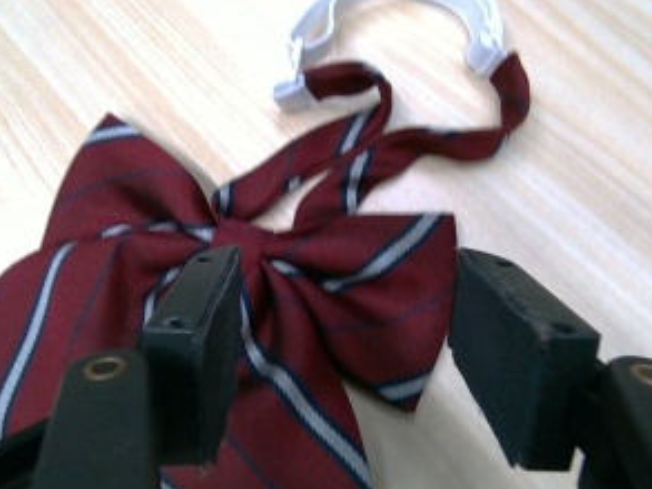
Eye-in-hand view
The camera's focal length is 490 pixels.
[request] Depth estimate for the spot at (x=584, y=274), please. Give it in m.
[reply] 0.148 metres
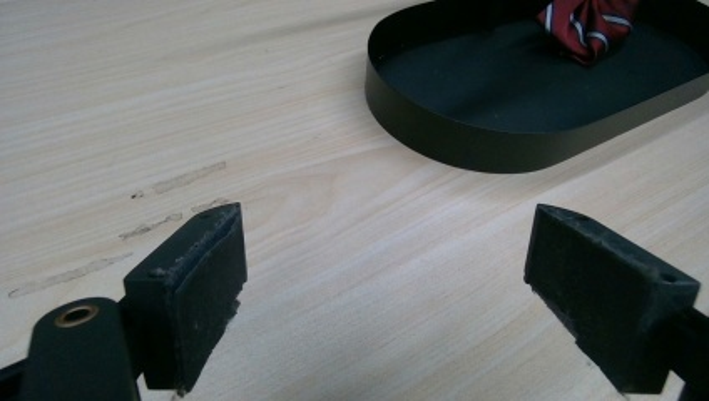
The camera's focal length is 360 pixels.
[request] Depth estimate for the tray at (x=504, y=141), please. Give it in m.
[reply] 0.189 metres
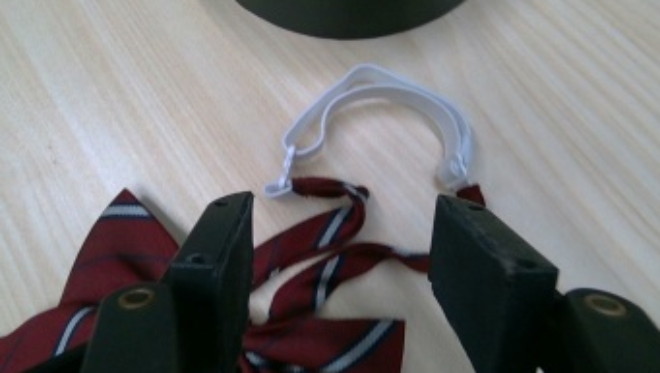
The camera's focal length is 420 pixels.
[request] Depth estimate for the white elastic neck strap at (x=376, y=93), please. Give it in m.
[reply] 0.175 metres
